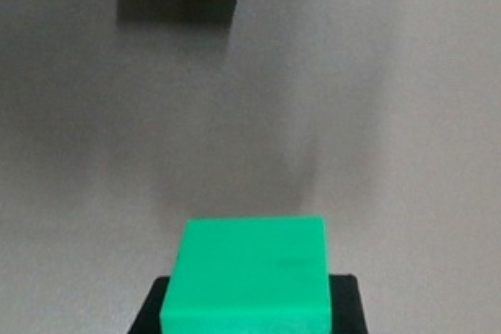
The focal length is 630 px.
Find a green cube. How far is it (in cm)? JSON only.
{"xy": [248, 308], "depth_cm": 12.4}
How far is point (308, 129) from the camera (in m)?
0.21
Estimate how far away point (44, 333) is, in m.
0.19
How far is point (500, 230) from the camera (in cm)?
21.7
